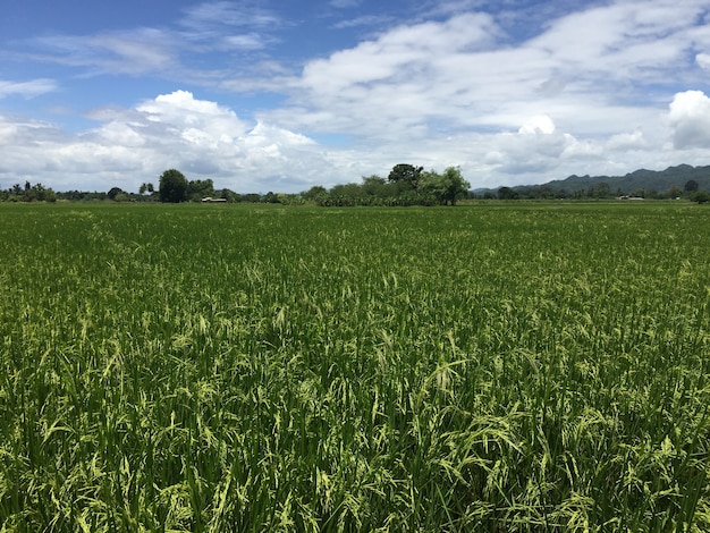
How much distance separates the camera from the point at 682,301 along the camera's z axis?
7.84m

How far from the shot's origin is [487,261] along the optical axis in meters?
12.5

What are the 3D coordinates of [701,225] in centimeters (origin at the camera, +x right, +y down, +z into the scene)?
(2455, -293, 2970)

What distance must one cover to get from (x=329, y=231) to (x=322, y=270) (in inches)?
523

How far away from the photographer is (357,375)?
14.5ft

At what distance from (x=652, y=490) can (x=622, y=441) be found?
17.4 inches

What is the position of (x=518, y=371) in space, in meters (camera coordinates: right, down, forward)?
(1.70, 1.09, 4.35)

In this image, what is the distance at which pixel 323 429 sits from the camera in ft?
9.84

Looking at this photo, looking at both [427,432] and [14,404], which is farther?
[14,404]

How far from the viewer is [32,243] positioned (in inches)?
682

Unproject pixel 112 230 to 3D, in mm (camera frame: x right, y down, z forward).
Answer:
(-13296, -1962, 23016)

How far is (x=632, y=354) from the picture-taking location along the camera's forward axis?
16.2 feet

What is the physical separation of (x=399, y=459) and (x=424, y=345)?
6.17ft

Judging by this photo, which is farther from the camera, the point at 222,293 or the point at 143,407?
the point at 222,293

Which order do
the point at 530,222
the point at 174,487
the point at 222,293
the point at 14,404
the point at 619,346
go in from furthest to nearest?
the point at 530,222 > the point at 222,293 > the point at 619,346 > the point at 14,404 > the point at 174,487

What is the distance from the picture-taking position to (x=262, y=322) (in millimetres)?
5934

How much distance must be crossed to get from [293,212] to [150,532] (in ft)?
174

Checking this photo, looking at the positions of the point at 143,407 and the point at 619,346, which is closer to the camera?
the point at 143,407

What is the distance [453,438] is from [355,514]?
0.97 metres

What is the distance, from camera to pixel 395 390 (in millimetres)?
3652

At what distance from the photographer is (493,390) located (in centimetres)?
374

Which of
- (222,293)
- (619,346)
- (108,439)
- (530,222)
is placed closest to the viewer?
(108,439)

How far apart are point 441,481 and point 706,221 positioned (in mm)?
41825
